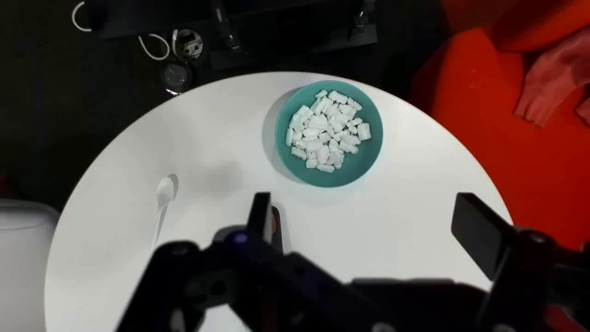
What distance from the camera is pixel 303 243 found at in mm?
629

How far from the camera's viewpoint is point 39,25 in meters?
1.268

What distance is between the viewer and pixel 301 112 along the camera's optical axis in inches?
23.63

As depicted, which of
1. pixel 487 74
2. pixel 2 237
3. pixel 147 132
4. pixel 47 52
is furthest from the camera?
pixel 47 52

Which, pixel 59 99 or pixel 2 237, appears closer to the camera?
pixel 2 237

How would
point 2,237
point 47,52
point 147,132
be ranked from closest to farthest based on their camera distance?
1. point 147,132
2. point 2,237
3. point 47,52

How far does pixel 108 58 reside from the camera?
50.64 inches

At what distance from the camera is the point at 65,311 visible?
0.616m

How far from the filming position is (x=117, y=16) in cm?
53.3

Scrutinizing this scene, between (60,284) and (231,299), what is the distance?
0.664m

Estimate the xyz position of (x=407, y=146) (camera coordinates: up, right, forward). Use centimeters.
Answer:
(3.9, 20.1, 61.8)

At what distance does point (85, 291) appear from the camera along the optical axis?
620 millimetres

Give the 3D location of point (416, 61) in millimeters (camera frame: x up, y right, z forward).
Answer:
(433, 485, 1378)

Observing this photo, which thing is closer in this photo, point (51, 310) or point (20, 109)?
point (51, 310)

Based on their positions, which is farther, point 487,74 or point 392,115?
point 487,74

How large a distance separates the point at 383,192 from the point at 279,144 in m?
0.213

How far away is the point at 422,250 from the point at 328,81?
359mm

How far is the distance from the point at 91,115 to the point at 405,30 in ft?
4.196

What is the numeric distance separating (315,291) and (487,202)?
0.654 meters

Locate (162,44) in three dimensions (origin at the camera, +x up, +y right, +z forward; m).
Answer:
(0.473, -0.521, 1.299)

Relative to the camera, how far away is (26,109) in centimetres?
129.6

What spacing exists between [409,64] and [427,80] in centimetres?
28.9

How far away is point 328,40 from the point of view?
1.329 meters
